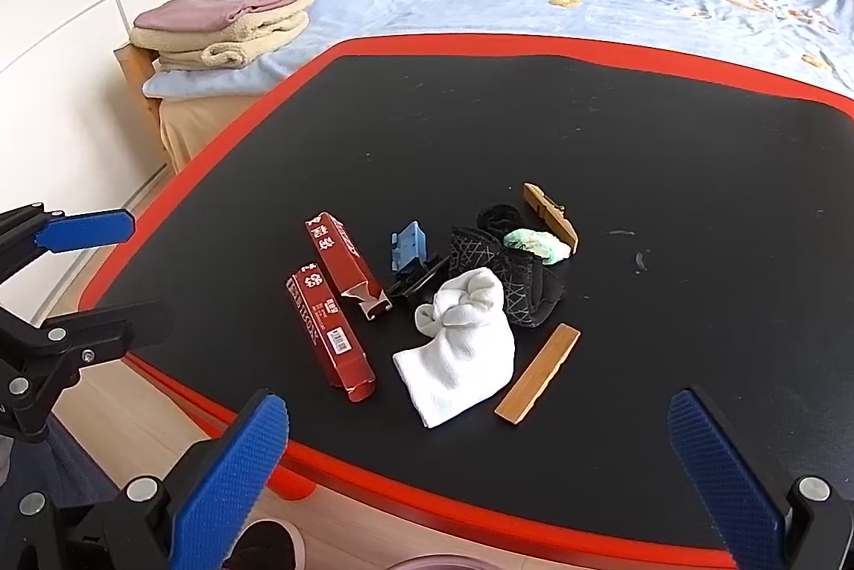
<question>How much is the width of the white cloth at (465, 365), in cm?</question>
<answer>About 5.2 centimetres.</answer>
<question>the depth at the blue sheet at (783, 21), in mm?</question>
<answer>About 780 millimetres.</answer>
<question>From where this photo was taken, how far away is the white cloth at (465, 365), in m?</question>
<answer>About 0.192 metres.</answer>
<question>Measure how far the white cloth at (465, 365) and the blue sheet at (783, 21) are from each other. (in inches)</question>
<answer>About 43.9 inches.</answer>
